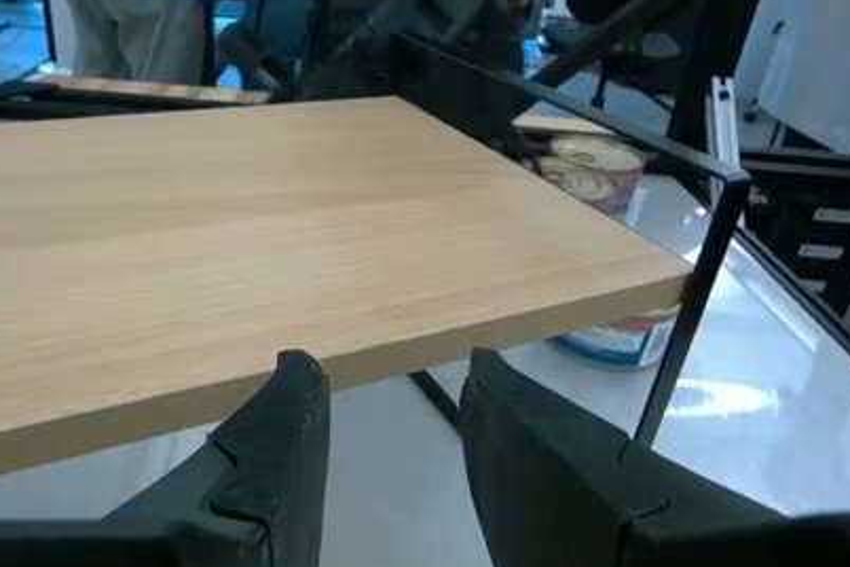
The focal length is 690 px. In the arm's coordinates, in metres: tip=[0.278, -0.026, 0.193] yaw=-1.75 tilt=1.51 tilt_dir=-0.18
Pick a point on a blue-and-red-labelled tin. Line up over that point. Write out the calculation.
Blue-and-red-labelled tin: at (624, 345)
Where the gripper would land: (373, 512)
Error right in the image ≈ 0.179 m
Error up in the image ≈ 0.268 m
Image right, in the arm's axes = (cos(yaw), sin(yaw)) = (cos(-1.75), sin(-1.75)) = (-0.178, -0.984)
Image up, in the arm's axes = (-sin(yaw), cos(yaw)) = (0.984, -0.178)
Move = error right × image right + error up × image up = 0.179 × (-0.178, -0.984) + 0.268 × (0.984, -0.178) = (0.232, -0.224) m
New position = tip + move = (0.278, -0.026) + (0.232, -0.224) = (0.510, -0.250) m
Length of the move = √(0.232² + (-0.224)²) = 0.322 m
Lined up before the move (within 0.02 m)? 0.322 ≥ 0.02, so no
